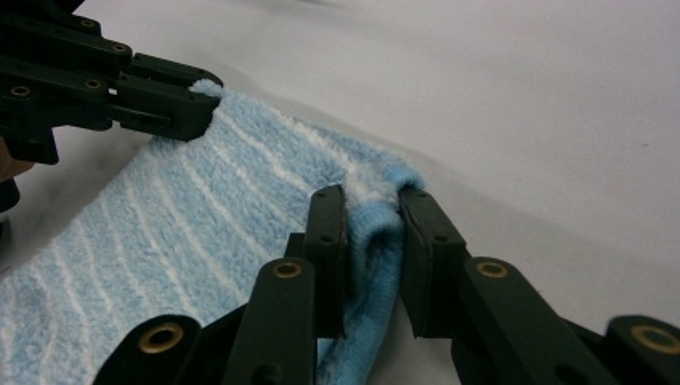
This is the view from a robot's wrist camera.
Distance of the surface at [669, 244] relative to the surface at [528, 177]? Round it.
4 centimeters
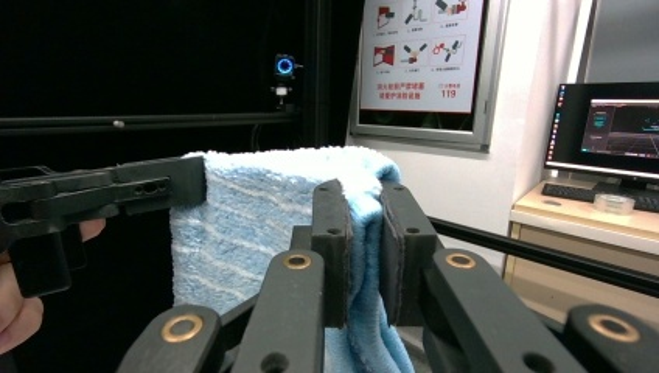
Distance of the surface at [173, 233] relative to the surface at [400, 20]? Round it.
136 centimeters
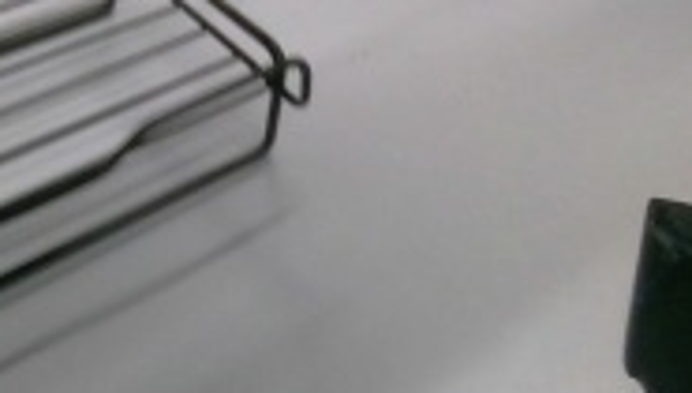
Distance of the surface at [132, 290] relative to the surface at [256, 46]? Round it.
13 centimeters
